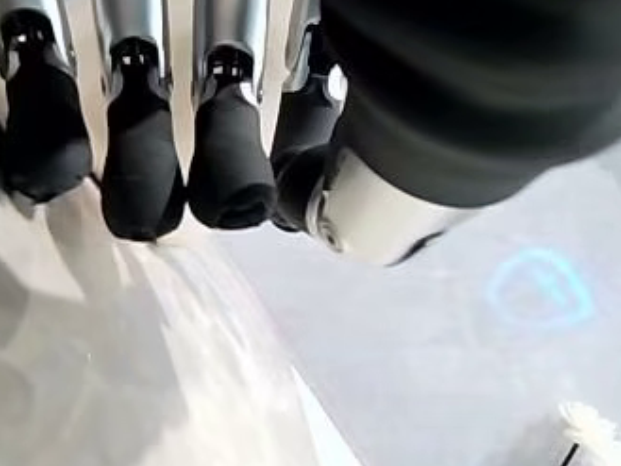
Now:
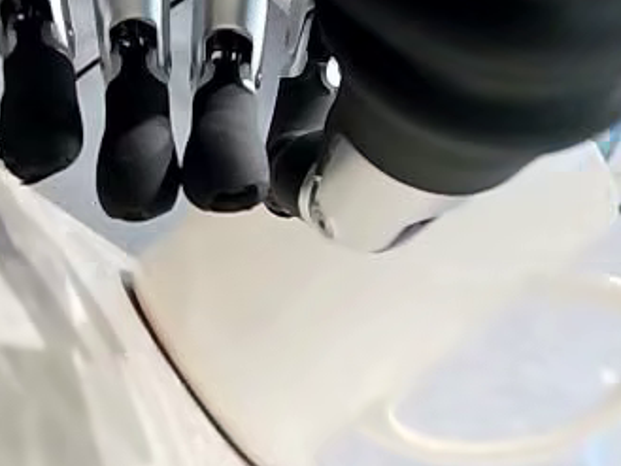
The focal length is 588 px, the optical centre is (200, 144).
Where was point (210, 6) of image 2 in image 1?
moved
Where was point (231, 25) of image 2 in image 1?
moved
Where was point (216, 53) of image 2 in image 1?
moved
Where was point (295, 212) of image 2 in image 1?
on the gripper
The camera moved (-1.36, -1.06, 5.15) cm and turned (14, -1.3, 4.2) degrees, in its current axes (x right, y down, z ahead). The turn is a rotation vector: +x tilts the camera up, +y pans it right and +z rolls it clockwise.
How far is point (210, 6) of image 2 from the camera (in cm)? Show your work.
In image 1: it moved, so can't triangulate
Depth ~ 13.4 cm
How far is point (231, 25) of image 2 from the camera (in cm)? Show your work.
In image 1: it moved, so can't triangulate
Depth ~ 13.5 cm
